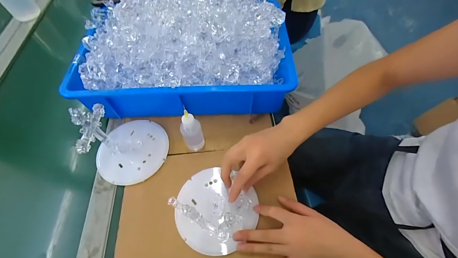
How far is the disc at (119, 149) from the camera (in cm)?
37.0
